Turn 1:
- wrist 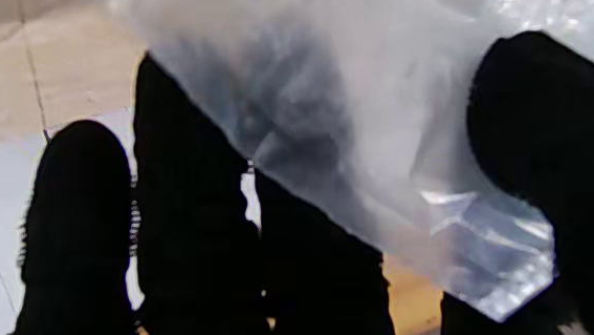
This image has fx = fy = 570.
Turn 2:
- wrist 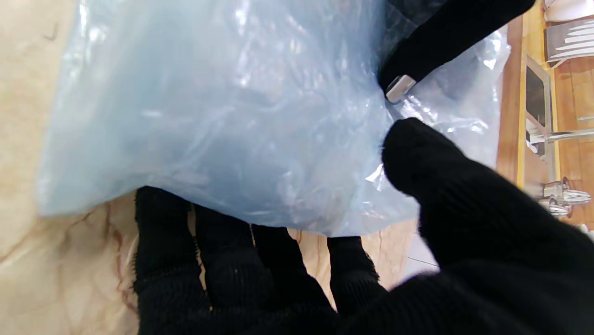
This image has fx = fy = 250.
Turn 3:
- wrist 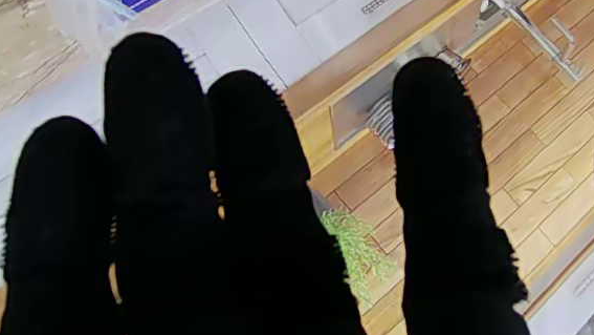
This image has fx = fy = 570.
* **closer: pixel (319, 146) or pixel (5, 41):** pixel (5, 41)
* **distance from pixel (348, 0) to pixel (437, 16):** 11.3 centimetres
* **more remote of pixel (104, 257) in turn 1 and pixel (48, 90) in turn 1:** pixel (48, 90) in turn 1
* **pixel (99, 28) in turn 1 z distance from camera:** 22.5 centimetres
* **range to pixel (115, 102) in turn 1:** 33.9 centimetres
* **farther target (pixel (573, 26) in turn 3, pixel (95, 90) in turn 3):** pixel (573, 26) in turn 3
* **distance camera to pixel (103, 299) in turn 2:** 10.4 centimetres
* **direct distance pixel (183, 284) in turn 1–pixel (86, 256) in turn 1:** 2.1 centimetres
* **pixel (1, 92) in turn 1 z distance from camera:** 26.5 centimetres
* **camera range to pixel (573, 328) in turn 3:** 64.5 centimetres
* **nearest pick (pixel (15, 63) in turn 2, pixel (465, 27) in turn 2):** pixel (15, 63) in turn 2
